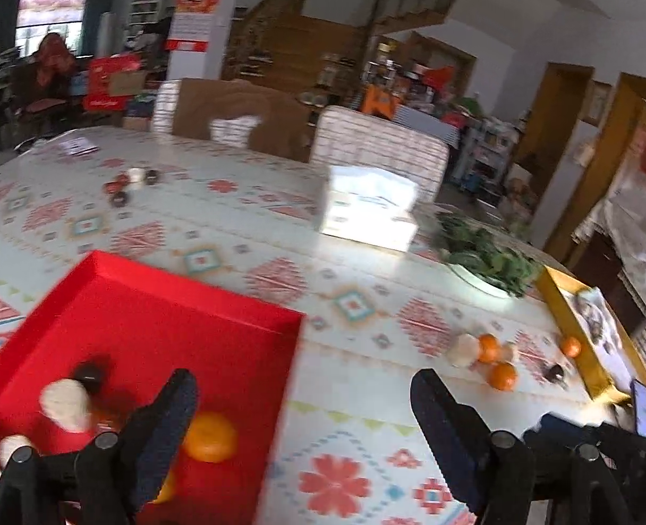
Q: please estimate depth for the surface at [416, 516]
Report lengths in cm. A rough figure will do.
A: approx. 19 centimeters
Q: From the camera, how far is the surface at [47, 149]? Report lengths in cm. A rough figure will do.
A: approx. 52 centimeters
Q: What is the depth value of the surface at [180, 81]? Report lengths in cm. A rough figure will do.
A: approx. 81 centimeters
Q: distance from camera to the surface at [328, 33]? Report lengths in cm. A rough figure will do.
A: approx. 343 centimeters
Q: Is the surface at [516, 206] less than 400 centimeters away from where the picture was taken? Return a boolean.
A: true
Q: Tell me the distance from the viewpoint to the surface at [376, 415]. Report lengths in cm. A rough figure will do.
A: approx. 26 centimeters
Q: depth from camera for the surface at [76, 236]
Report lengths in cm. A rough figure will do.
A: approx. 33 centimeters
